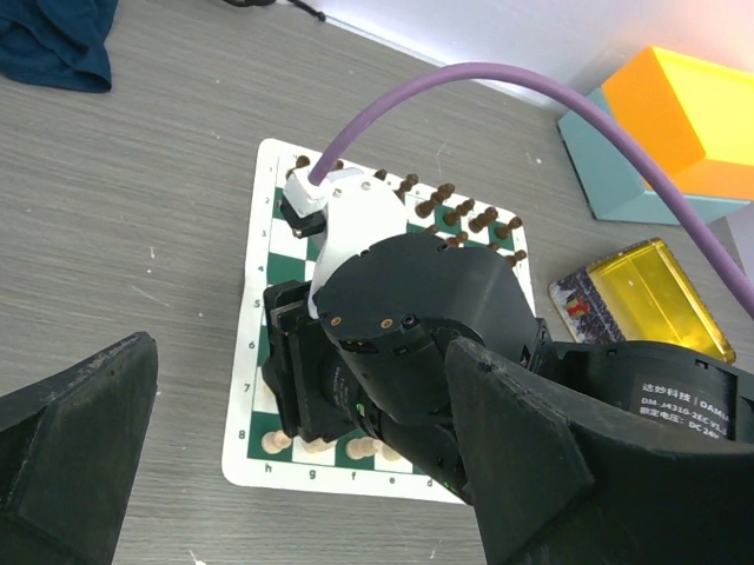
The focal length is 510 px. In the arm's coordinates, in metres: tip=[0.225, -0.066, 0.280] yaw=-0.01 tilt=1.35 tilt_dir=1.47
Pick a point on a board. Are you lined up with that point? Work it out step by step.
Board: pixel (299, 470)
Spot straight below the gripper: (167, 460)
Offset right in the image ≈ 0.104 m
Offset up in the image ≈ -0.002 m
Image right, in the arm's axes = (cos(yaw), sin(yaw)) = (cos(-0.01), sin(-0.01)) = (1.000, -0.010)
Image up, in the arm's axes = (-sin(yaw), cos(yaw)) = (0.010, 1.000)
Move = offset right × image right + offset up × image up = 0.104 × (1.000, -0.010) + (-0.002) × (0.010, 1.000) = (0.104, -0.003) m
New position = tip + move = (0.225, -0.066) + (0.104, -0.003) = (0.329, -0.069) m
Length of the move = √(0.104² + (-0.003)²) = 0.104 m
Lined up (within 0.02 m)? 0.104 ≥ 0.02, so no
